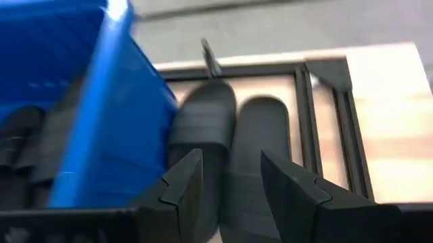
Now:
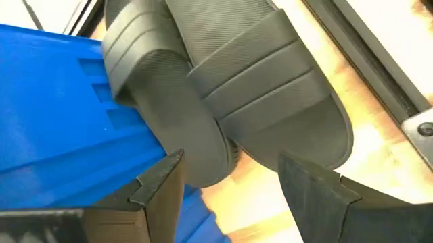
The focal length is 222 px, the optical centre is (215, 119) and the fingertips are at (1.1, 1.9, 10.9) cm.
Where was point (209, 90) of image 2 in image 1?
[230, 189]
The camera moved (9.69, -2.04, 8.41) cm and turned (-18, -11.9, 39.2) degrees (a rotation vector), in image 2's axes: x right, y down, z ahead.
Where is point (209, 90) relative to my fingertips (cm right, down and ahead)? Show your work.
Match in image 1: (230, 189)
Lens distortion: small
With the camera's turn undone = (230, 189) rotated by (18, 11.9, -39.2) degrees = (292, 83)
Shift in x = 292 - 209 = 83 px
Pixels from centre = 292 - 215 = 77 px
Depth = (focal length × move right - pixels from centre × move ahead) / shift = (222 × 9.69 - 77 × 8.41) / 83 = (2151.18 - 647.57) / 83 = 1503.61 / 83 = 18.1 cm
Right of the camera = (x - centre x) × depth / focal length = (209 - 215) × 18.1 / 222 = -0.5 cm
Down from the camera = (y - centre y) × depth / focal length = (90 - 119) × 18.1 / 222 = -2.4 cm
Offset = (right, down, depth) - fingertips = (-0.5, -2.4, 18.1) - (1.1, 1.9, 10.9) = (-1.6, -4.3, 7.2) cm
Between the fingers? no
